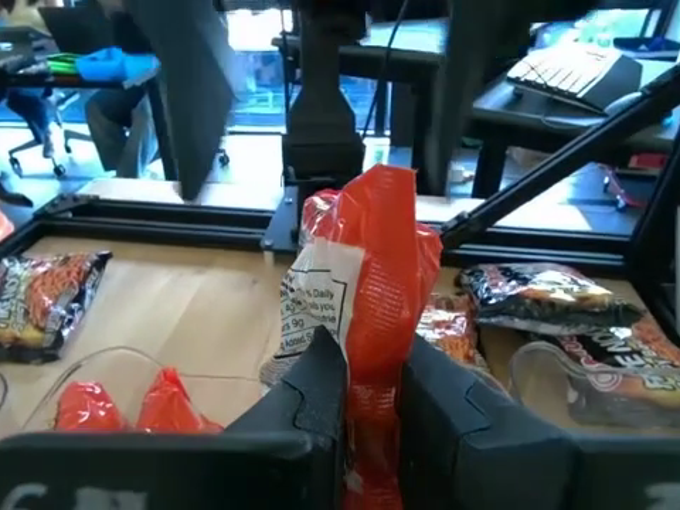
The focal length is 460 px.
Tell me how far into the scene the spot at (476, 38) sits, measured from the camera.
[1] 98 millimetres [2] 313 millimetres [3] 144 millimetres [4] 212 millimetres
[3]
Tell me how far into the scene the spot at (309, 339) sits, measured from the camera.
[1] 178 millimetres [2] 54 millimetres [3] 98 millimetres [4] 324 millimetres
[3]
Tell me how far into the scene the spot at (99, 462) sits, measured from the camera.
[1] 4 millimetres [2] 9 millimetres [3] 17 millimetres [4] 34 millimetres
[4]
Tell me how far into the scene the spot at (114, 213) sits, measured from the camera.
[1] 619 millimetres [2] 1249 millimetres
[1]
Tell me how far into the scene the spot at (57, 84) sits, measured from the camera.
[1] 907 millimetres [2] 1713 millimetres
[2]
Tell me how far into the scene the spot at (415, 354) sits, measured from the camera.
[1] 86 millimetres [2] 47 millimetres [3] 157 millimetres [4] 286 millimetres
[1]
